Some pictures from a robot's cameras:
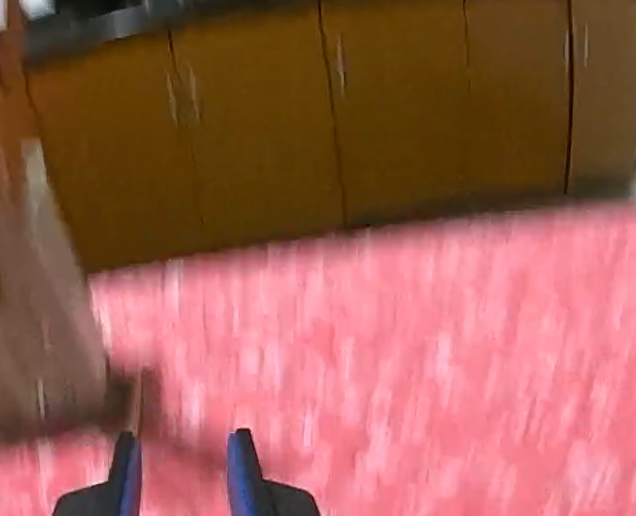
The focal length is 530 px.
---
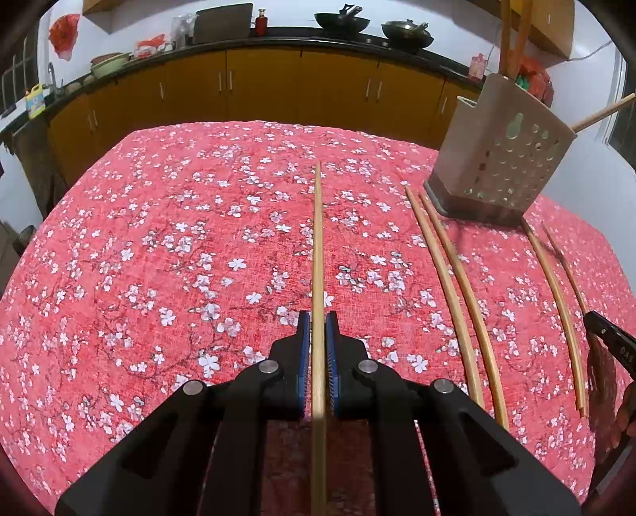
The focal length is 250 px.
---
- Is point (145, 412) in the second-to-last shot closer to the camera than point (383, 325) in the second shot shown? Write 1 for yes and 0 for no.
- 0
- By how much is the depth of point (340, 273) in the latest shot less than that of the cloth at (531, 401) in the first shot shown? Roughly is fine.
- 118mm.
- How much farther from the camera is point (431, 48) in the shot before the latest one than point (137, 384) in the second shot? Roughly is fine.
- 1269mm.
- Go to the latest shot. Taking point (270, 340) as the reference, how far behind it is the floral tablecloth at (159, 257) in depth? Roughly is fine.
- Around 23mm.
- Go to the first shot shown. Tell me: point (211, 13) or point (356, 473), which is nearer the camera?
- Point (356, 473).
